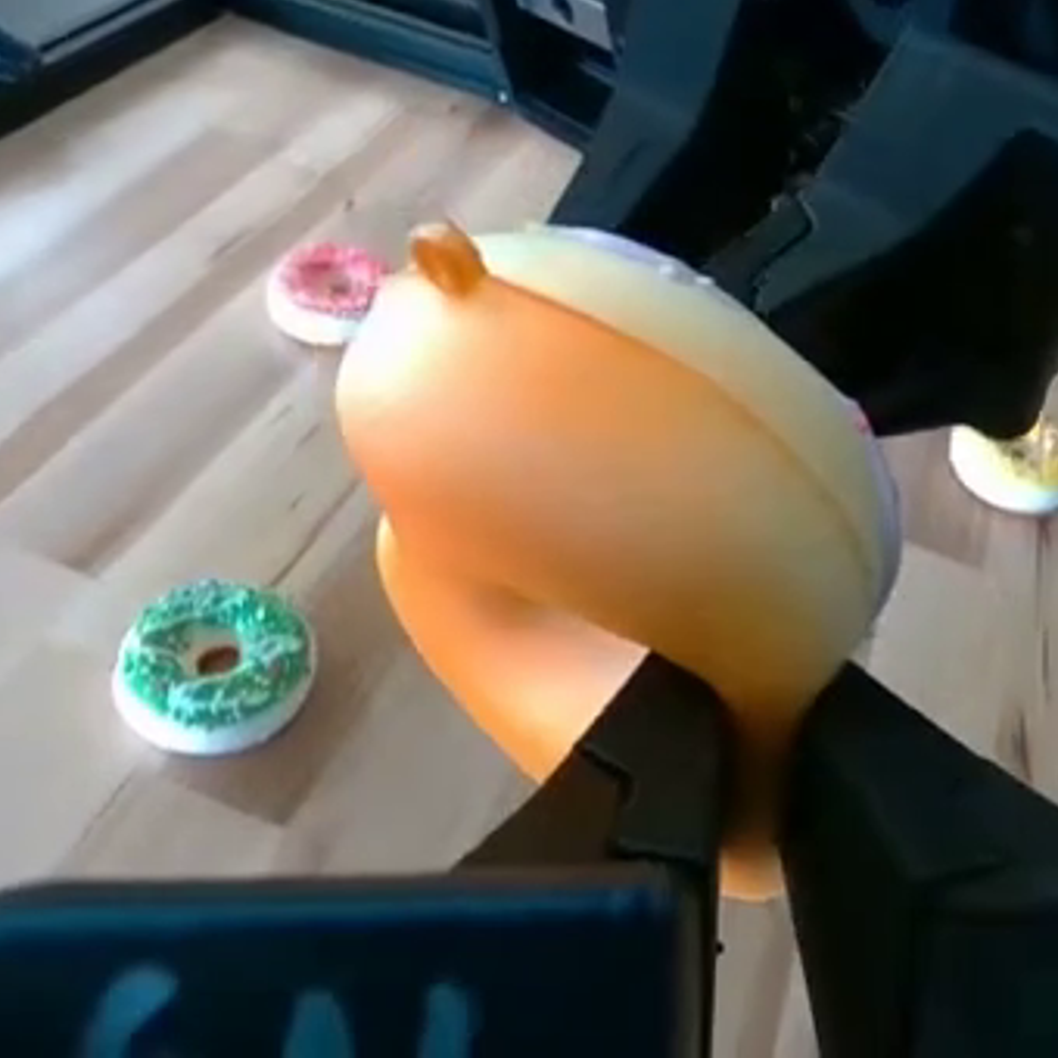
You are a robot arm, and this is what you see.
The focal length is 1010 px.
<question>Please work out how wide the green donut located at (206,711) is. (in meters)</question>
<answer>about 0.049 meters</answer>
